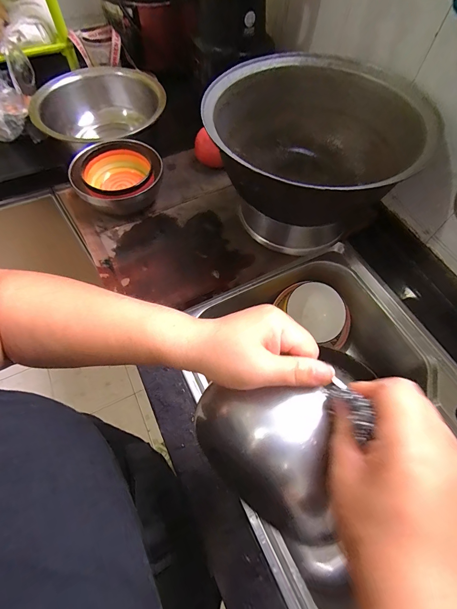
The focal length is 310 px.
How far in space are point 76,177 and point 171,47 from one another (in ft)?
1.96

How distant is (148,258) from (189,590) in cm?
52.1

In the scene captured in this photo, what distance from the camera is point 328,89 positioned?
1.860 feet

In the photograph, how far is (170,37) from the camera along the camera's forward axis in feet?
2.85

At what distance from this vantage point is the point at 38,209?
84.8 centimetres

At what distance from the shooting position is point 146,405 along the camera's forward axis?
1.26 meters

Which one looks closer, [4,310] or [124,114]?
[4,310]

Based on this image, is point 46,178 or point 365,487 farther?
point 46,178

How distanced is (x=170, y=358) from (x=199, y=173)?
0.58 meters

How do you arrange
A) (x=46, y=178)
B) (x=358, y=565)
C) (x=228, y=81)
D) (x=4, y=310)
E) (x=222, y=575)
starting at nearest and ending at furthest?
(x=358, y=565) → (x=4, y=310) → (x=222, y=575) → (x=228, y=81) → (x=46, y=178)

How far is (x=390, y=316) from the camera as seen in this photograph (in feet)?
1.99

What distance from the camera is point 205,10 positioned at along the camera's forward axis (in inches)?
25.79

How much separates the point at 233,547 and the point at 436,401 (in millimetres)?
396

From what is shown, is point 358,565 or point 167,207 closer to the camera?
point 358,565

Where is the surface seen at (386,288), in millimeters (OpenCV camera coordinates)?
(321, -32, 621)

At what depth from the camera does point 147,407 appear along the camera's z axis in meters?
1.25

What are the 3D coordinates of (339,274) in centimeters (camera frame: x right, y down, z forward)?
(23.4, -6.4, 64.2)

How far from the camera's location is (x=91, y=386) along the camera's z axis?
1226 millimetres

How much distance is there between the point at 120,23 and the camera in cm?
80.6

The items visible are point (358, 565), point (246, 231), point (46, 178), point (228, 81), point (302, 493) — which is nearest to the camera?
point (358, 565)

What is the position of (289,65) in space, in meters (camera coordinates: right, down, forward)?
(0.111, -0.430, 0.549)

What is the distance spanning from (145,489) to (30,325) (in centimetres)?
21.1

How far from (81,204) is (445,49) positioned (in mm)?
700
